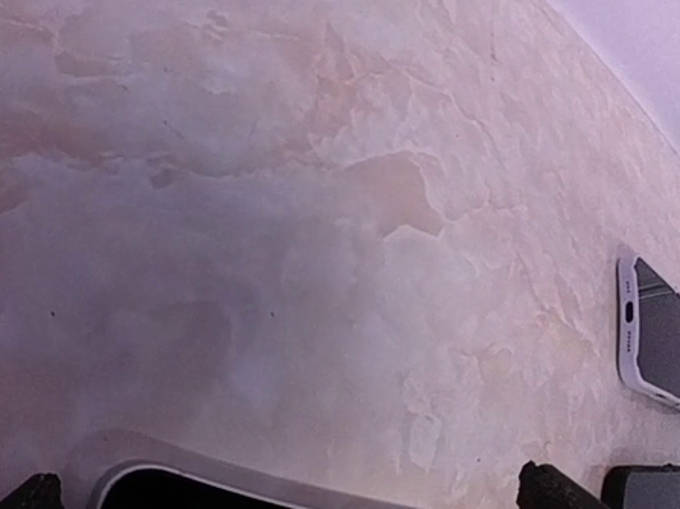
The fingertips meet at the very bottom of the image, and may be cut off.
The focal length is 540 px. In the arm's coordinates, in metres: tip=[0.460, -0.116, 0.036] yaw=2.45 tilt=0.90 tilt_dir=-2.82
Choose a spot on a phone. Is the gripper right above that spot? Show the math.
Phone: at (659, 330)
Going straight down, the gripper lands at: (234, 488)
Offset right in the picture ≈ 0.265 m
Offset up in the picture ≈ 0.039 m
Picture right, in the arm's axes = (cos(yaw), sin(yaw)) = (cos(2.45), sin(2.45)) = (-0.770, 0.638)
Picture up, in the arm's axes = (-sin(yaw), cos(yaw)) = (-0.638, -0.770)
Move = offset right * picture right + offset up * picture up = 0.265 * (-0.770, 0.638) + 0.039 * (-0.638, -0.770) = (-0.229, 0.139) m
Target = tip + move = (0.460, -0.116) + (-0.229, 0.139) = (0.231, 0.023) m
Length of the move = sqrt((-0.229)^2 + 0.139^2) = 0.268 m
Lined up (within 0.02 m)? 0.268 >= 0.02, so no
